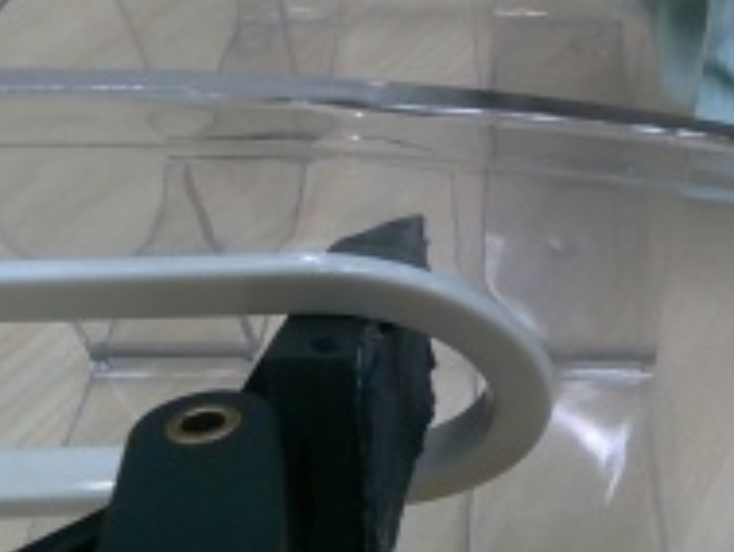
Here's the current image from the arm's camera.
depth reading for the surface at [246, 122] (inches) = 2.6
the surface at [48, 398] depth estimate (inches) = 9.2
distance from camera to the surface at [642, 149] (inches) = 2.4
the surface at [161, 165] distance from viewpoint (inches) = 2.8
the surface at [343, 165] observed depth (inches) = 2.6
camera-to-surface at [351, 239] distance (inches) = 2.9
